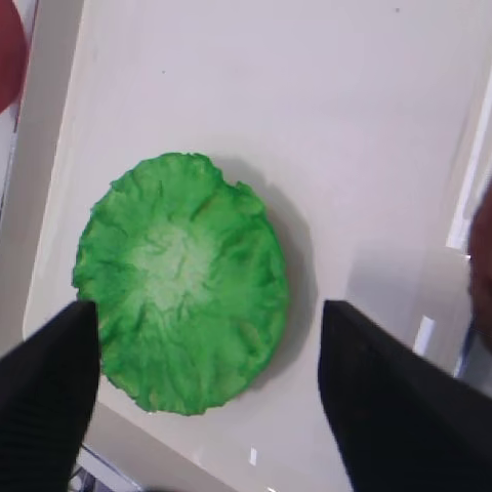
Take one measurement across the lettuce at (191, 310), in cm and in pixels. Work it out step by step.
True span ~ 11.6 cm
Endpoints: (142, 161), (222, 404)
Apparent span = sqrt((222 - 142)**2 + (404 - 161)**2) = 256 px
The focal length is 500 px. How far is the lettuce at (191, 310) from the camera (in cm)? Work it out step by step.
Depth = focal length * true span / apparent span = 500 * 11.6 / 256 = 22.7 cm
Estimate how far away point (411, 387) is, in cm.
7.9
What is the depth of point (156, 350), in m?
0.23
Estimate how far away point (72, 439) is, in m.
0.10
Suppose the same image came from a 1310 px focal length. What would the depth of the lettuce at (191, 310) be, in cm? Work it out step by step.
Depth = focal length * true span / apparent span = 1310 * 11.6 / 256 = 59.4 cm
